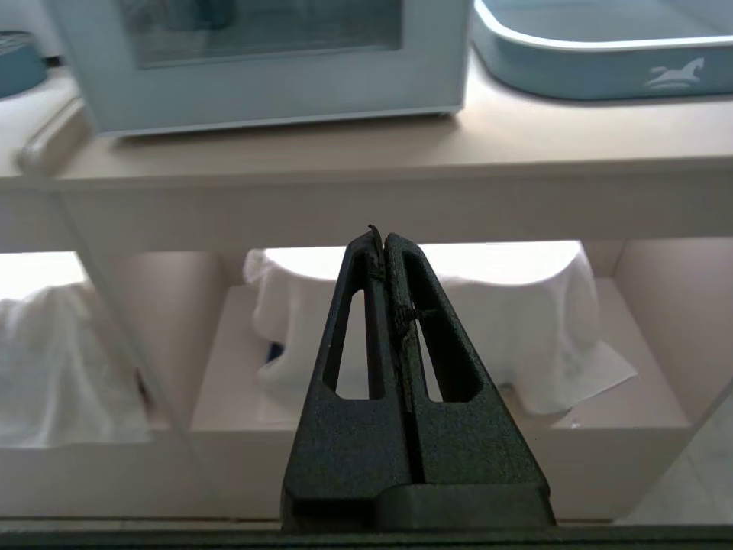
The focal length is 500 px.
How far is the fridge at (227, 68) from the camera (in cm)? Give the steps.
True size ≈ 37.5 cm
Endpoints: (70, 68), (466, 68)
Size in pixels = 466 - 70 = 396 px
Depth = focal length * true size / size in pixels = 500 * 37.5 / 396 = 47.3 cm
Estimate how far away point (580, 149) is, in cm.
47.7
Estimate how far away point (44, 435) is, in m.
0.84
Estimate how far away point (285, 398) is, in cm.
85.9
